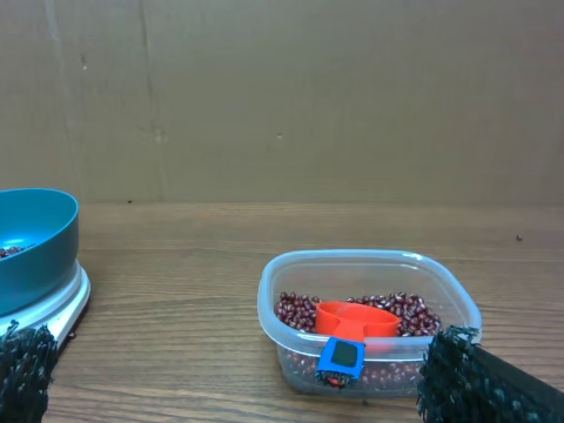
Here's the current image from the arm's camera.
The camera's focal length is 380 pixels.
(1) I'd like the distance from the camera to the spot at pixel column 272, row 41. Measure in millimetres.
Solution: The spot at pixel column 272, row 41 sits about 531 millimetres away.
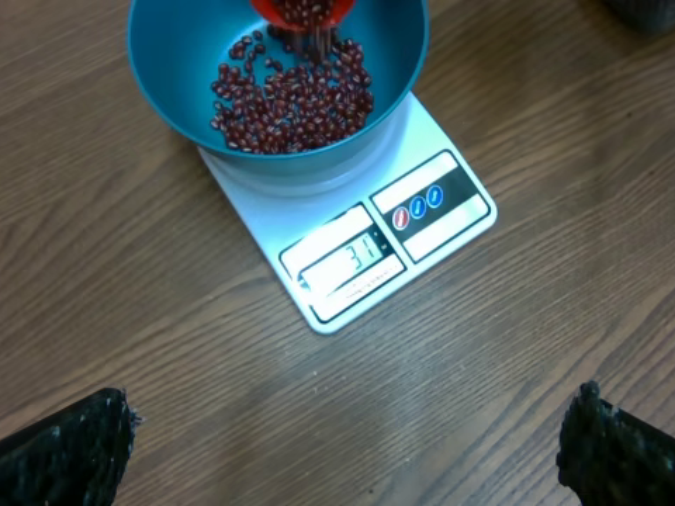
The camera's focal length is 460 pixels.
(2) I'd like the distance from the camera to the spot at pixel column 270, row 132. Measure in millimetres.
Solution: The spot at pixel column 270, row 132 sits about 303 millimetres away.
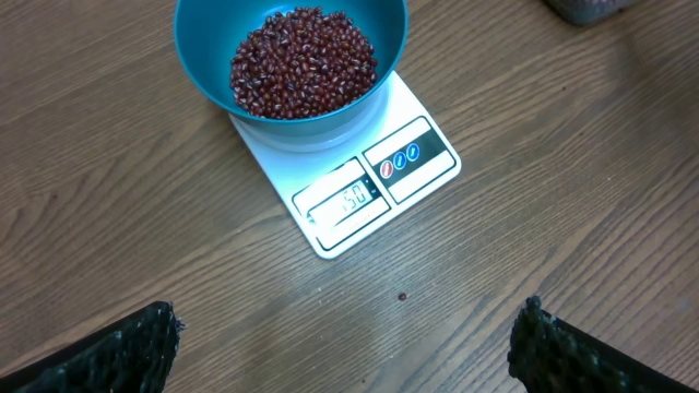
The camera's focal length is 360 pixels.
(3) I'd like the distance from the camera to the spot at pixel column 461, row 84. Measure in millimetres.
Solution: The spot at pixel column 461, row 84 sits about 356 millimetres away.
